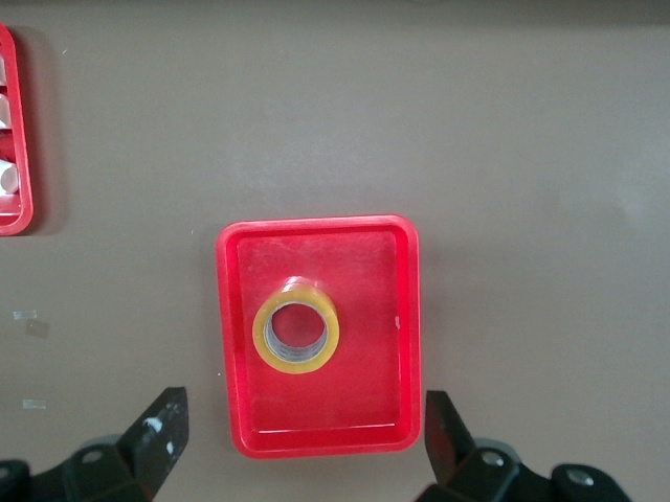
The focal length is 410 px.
Q: please estimate depth for the tray at (366, 314)
A: 57.3 centimeters
Q: Tell me the distance between pixel (461, 111) and pixel (476, 361).
A: 35.2 centimeters
Q: Find any tape and give the pixel.
A: (262, 337)
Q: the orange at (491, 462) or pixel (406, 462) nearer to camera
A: I'd need a view that shows the orange, and this one doesn't.
